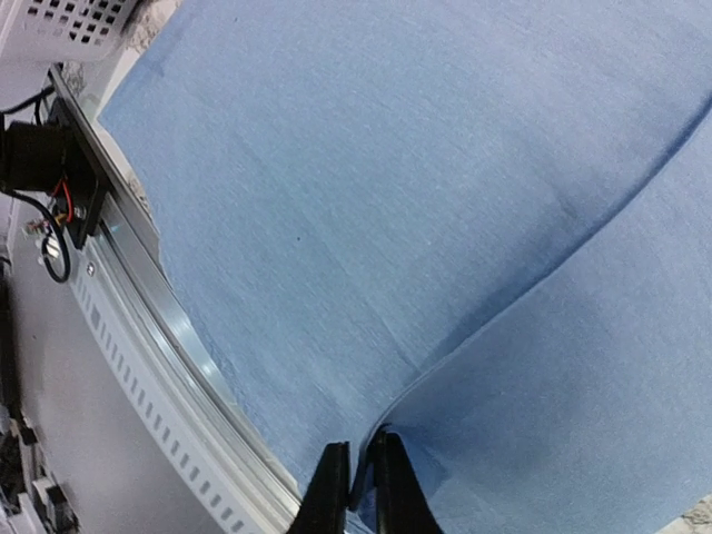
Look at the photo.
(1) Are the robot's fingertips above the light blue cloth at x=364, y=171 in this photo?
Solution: No.
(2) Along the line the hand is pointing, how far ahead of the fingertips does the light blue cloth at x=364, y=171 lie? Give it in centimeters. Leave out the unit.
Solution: 7.8
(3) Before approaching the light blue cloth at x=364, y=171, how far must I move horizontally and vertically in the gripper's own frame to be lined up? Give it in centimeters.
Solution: 0.6 right, then 5.7 up
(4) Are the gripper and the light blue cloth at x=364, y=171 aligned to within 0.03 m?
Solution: No.
